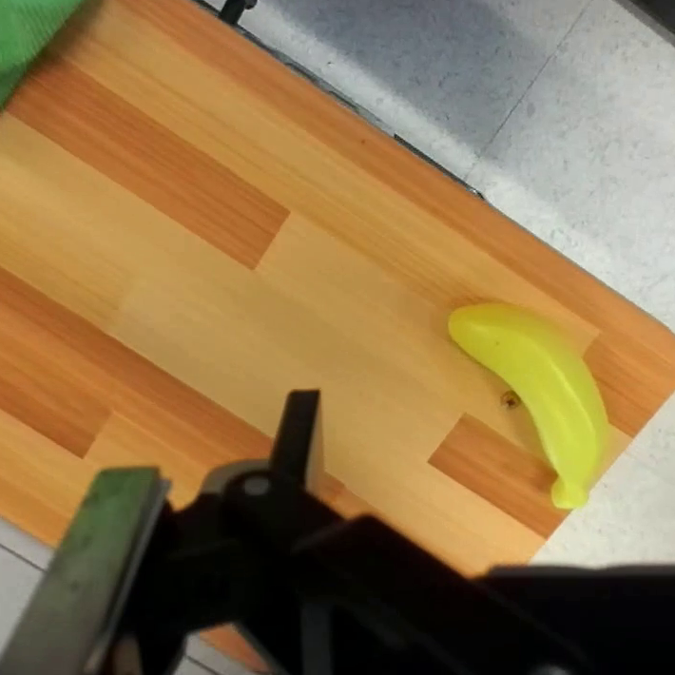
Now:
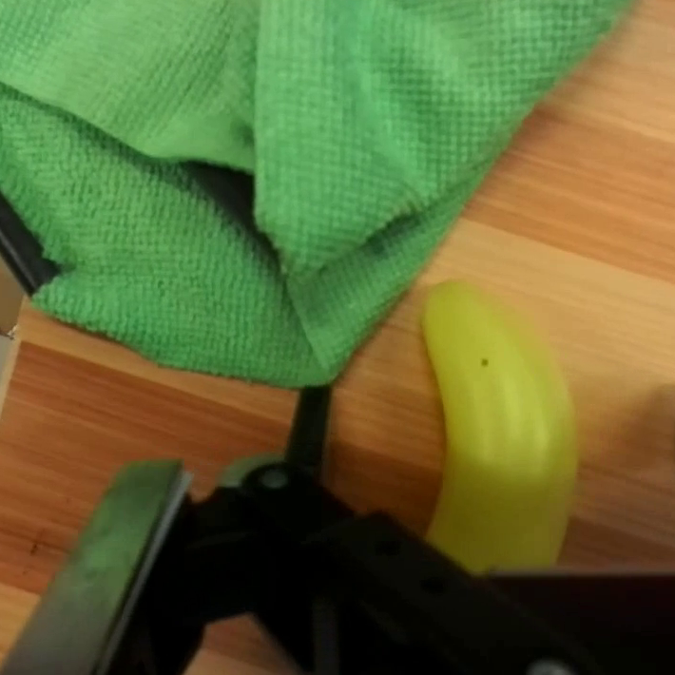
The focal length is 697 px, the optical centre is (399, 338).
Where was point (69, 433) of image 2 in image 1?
out of view
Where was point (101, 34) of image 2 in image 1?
out of view
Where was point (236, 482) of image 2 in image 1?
on the gripper
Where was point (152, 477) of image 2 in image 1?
on the gripper
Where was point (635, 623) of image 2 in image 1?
on the gripper
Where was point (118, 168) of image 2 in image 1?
out of view
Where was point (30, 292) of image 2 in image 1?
out of view
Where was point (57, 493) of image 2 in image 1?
out of view
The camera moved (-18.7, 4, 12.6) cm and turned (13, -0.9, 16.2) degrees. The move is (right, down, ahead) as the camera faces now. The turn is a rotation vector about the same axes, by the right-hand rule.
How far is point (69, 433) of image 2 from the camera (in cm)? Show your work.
Same point in image 1: out of view, so can't triangulate
Estimated depth ≈ 17.5 cm
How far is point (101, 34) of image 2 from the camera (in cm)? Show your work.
Same point in image 1: out of view, so can't triangulate
Estimated depth ≈ 15.9 cm
